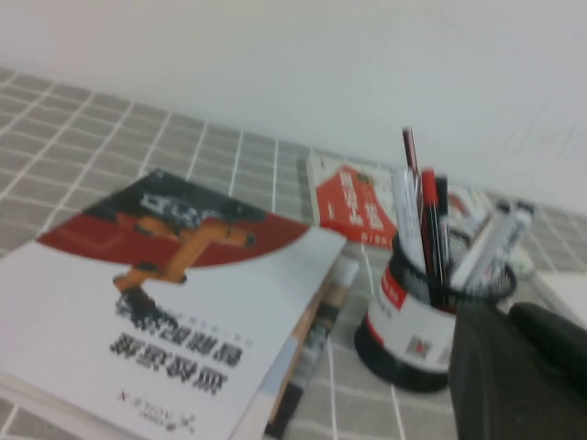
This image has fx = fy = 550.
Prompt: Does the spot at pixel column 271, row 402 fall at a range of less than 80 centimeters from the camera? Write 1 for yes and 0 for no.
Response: 1

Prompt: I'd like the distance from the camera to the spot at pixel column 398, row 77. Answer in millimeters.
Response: 730 millimeters.

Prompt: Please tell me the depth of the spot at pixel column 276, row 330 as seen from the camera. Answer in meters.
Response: It's 0.411 meters away.

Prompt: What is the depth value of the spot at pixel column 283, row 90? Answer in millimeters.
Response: I'd estimate 748 millimeters.

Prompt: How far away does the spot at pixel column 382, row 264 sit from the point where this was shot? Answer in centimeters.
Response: Roughly 56.1 centimeters from the viewpoint.

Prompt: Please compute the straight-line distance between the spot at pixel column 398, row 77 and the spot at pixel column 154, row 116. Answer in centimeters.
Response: They're about 32.6 centimeters apart.

